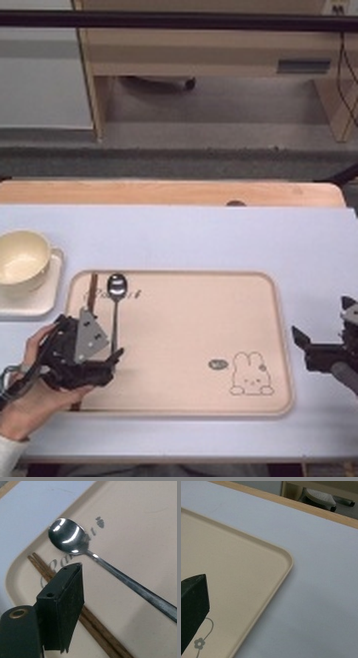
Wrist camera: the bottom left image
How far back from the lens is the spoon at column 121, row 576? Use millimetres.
169 millimetres
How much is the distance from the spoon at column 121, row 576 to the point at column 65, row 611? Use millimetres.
99 millimetres
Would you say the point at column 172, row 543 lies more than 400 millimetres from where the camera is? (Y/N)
N
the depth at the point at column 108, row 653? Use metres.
0.140 metres
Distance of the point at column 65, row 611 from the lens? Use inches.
3.1 inches
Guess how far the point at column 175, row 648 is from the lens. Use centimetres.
12.4 centimetres
